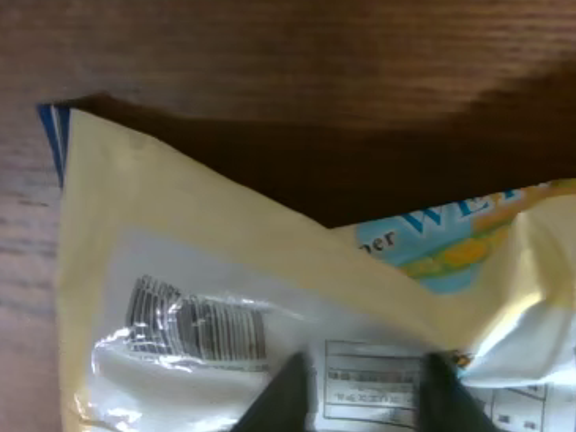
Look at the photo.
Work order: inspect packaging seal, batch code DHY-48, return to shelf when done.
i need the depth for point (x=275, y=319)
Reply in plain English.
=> Its depth is about 90 mm.
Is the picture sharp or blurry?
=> It is somewhat blurry, so the small print is hard to read.
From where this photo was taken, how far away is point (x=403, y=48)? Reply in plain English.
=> Point (x=403, y=48) sits about 88 mm away.
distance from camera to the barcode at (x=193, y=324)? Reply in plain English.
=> It's 96 mm away.
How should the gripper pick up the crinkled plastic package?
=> Pinch a raised fold or edge gently, since the thin plastic can slip or tear.
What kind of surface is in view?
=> A dark brown wood-grain surface
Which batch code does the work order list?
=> The work order lists batch code DHY-48.
